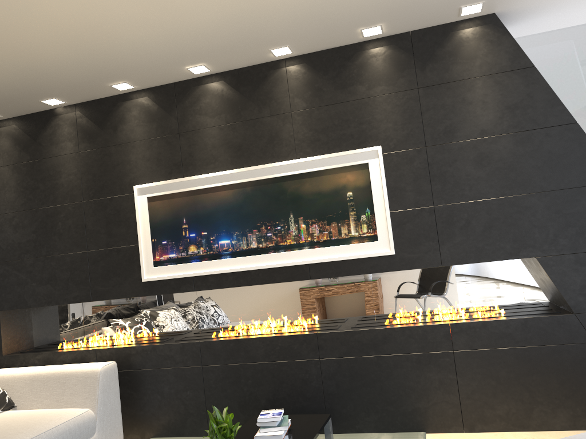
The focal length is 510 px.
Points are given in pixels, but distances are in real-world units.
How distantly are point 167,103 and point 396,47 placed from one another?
1898mm

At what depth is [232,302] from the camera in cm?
440

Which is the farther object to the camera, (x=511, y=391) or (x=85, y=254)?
(x=85, y=254)

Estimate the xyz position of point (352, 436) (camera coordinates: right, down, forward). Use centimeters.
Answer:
(43, 157, 366)

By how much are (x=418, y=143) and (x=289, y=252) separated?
4.09 ft

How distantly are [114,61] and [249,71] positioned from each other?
1014mm

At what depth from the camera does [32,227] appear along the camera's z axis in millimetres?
4527

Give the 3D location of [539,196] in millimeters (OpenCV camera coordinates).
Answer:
(1685, -158, 3463)

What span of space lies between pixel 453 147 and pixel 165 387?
2.93 m

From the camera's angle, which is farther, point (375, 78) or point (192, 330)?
point (192, 330)

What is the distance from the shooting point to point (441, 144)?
12.0 feet

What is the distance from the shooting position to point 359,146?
3.80 m

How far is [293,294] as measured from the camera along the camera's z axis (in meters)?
4.27

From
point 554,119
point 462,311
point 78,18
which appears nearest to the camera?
point 78,18

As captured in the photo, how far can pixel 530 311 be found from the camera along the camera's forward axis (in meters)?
3.69

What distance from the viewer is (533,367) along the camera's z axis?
11.3ft

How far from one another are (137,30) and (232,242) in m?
1.68

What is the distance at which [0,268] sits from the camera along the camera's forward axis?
15.1ft

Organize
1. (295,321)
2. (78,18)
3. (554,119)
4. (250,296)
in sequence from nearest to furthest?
(78,18), (554,119), (295,321), (250,296)

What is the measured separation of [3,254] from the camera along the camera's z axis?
460cm

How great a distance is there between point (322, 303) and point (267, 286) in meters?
0.50

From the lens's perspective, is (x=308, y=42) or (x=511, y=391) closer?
(x=511, y=391)

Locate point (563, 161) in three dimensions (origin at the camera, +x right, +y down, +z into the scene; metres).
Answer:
(1.83, -0.39, 3.43)
